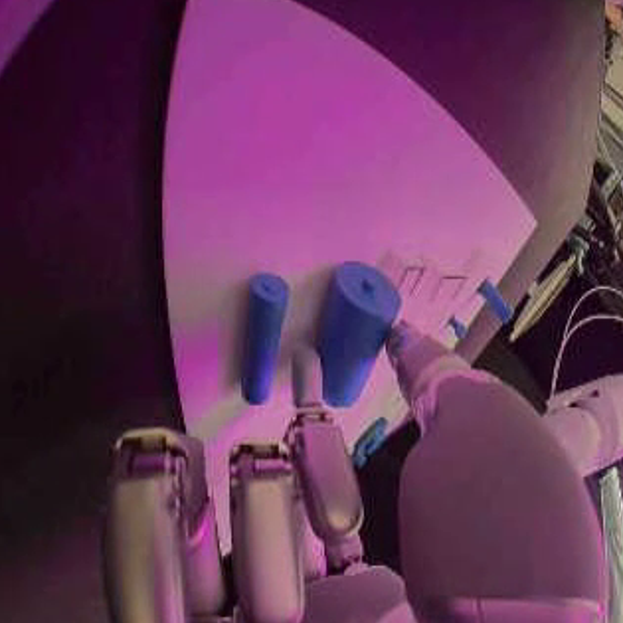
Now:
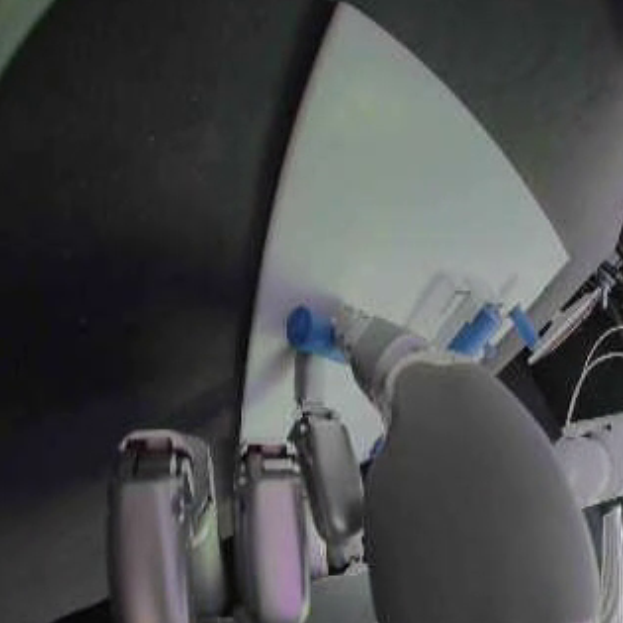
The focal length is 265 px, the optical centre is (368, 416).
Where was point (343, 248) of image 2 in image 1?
[263, 240]
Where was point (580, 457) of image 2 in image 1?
[569, 427]
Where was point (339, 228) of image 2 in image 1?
[252, 218]
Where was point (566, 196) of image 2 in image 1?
[525, 155]
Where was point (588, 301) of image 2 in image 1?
[563, 270]
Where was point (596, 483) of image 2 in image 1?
[588, 451]
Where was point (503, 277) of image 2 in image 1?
[466, 251]
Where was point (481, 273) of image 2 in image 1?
[439, 248]
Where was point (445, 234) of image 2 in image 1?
[388, 207]
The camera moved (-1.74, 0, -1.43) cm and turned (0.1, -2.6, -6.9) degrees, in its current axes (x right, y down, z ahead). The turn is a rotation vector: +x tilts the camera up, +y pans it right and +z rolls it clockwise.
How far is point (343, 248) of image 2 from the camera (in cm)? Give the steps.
Same point in image 1: (263, 240)
Lens distortion: too large to triangulate
Estimated depth: about 9.8 cm
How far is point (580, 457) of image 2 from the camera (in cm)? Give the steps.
Same point in image 1: (569, 427)
Lens distortion: too large to triangulate
Estimated depth: about 30.9 cm
